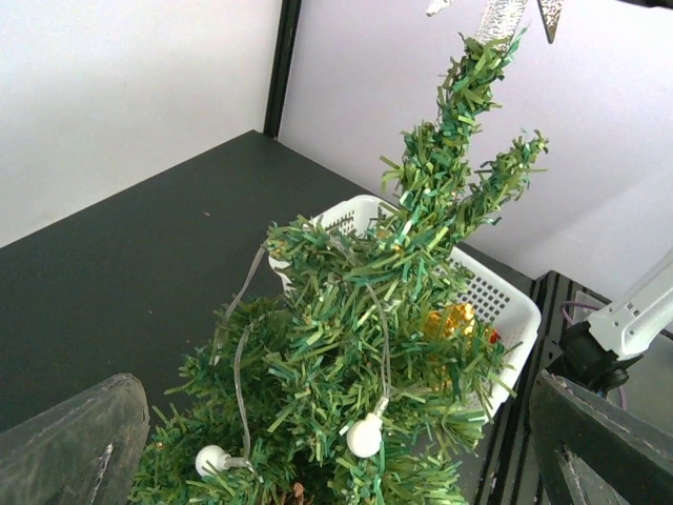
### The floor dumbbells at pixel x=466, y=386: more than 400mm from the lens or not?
No floor dumbbells in view, so I can't say.

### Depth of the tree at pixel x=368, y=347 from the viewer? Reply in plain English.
The camera's distance to the tree at pixel x=368, y=347 comes out to 185mm.

